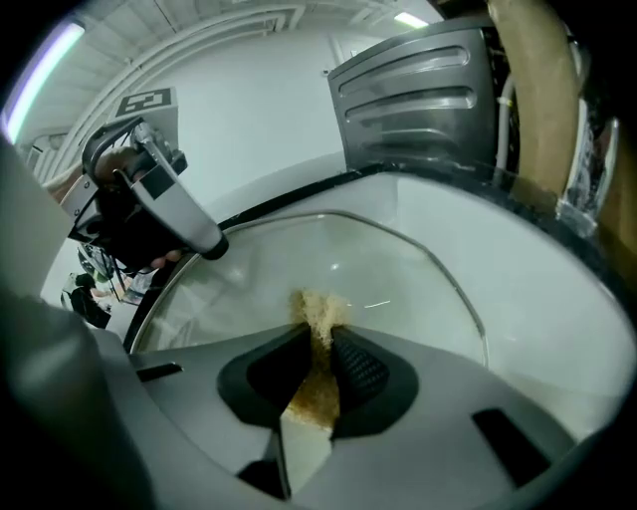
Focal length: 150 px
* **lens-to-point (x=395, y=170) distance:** 17.6 centimetres.
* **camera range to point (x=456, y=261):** 13.8 centimetres.
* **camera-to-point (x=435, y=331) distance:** 14.3 centimetres.
